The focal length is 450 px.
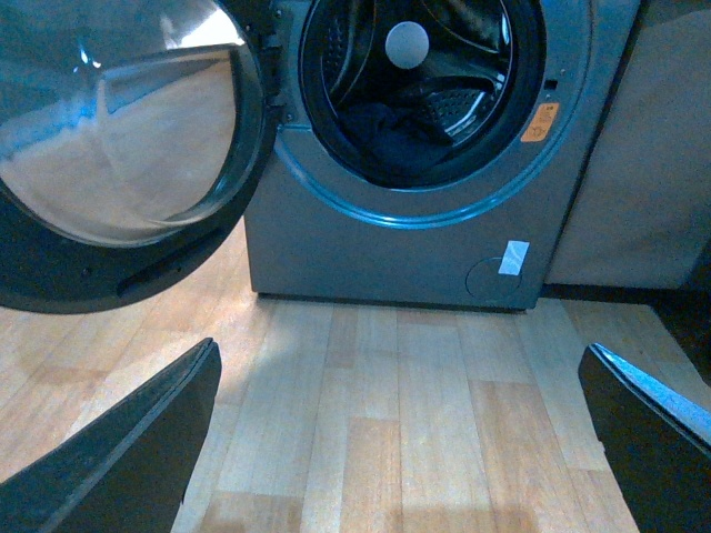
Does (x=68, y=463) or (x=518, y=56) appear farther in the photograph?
(x=518, y=56)

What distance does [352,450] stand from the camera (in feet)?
2.320

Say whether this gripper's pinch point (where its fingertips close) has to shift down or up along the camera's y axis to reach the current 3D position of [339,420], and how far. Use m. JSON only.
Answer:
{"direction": "down", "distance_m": 0.232}

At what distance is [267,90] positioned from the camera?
69.3 centimetres

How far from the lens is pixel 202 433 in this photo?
0.308 feet

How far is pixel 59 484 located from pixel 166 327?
926 mm

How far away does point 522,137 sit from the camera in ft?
2.545

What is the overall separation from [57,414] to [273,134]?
593 millimetres

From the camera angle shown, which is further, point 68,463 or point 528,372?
point 528,372

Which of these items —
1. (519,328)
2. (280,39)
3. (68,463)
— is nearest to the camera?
(68,463)

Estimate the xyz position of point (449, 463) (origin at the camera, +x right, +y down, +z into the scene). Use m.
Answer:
(0.149, 0.301, 0.696)

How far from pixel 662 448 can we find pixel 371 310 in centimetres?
92.4

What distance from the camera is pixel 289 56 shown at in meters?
0.704

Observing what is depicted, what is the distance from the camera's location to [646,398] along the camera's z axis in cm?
8.0

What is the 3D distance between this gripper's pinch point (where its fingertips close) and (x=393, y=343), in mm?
825

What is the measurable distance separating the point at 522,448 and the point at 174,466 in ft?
2.481

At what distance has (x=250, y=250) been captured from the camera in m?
0.957

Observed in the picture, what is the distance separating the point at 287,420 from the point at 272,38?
612mm

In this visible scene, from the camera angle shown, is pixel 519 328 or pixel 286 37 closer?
pixel 286 37

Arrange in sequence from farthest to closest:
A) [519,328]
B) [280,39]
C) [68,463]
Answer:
[519,328] → [280,39] → [68,463]

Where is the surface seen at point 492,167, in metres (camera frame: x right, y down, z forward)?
(0.253, -0.194, 0.812)

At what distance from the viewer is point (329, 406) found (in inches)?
30.55

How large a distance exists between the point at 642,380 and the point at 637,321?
3.651ft

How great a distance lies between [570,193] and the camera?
83.7 centimetres

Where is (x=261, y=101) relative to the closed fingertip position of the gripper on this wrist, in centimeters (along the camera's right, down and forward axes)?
(-15.5, -28.4, 58.4)

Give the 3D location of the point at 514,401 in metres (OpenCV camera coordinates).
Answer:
(0.293, 0.235, 0.807)

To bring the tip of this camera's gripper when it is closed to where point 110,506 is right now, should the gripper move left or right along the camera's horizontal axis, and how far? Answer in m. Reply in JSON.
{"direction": "left", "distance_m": 0.046}
